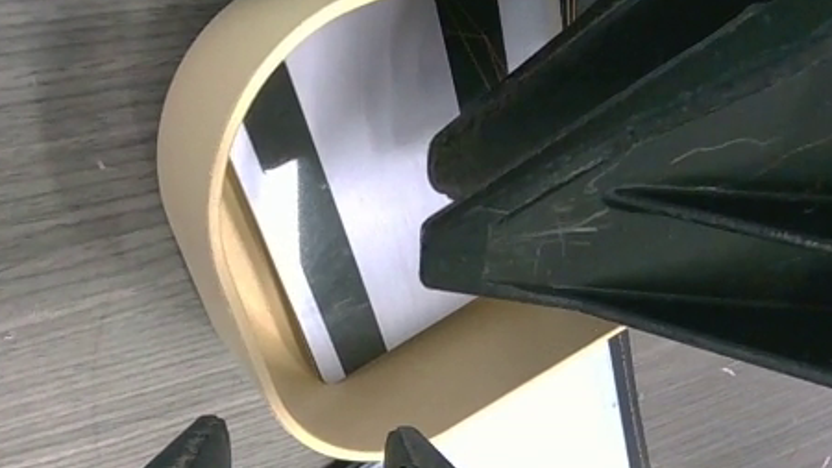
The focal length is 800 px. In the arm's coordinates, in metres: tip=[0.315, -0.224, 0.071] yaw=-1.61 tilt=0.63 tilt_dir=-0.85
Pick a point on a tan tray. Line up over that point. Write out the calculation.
Tan tray: at (498, 341)
Going straight down, the gripper lands at: (273, 400)
Offset right in the image ≈ 0.067 m
Offset up in the image ≈ -0.008 m, ignoring height (the point only appears above the landing spot because of the viewpoint)
Image right, in the arm's axes = (cos(yaw), sin(yaw)) = (cos(-1.61), sin(-1.61)) = (-0.039, -0.999)
Image up, in the arm's axes = (-sin(yaw), cos(yaw)) = (0.999, -0.039)
Move = offset right × image right + offset up × image up = 0.067 × (-0.039, -0.999) + (-0.008) × (0.999, -0.039) = (-0.011, -0.067) m
Goal = tip + move = (0.315, -0.224) + (-0.011, -0.067) = (0.304, -0.291) m
Length of the move = √((-0.011)² + (-0.067)²) = 0.068 m
Lined up already (within 0.02 m)? 0.068 ≥ 0.02, so no
